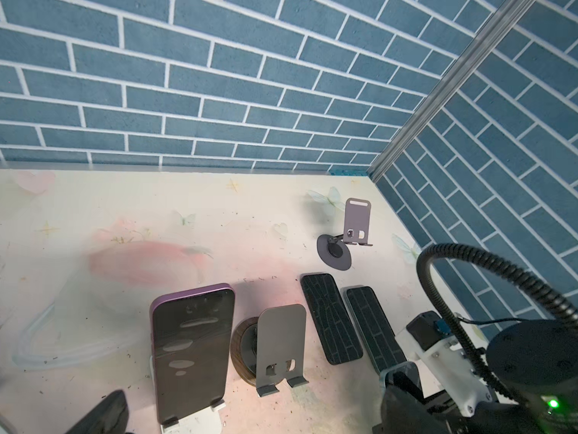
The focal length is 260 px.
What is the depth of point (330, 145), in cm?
63.6
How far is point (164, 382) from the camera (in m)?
0.23
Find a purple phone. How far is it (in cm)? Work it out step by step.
Position in the image: (191, 349)
Edges: (153, 356), (228, 352)
Span in pixels = √((228 − 153)² + (356 − 352)²) = 75 px
Actual span ≈ 7.1 cm
Depth = focal length × actual span ÷ span in pixels = 260 × 7.1 ÷ 75 = 24.6 cm
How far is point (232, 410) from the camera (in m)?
0.32
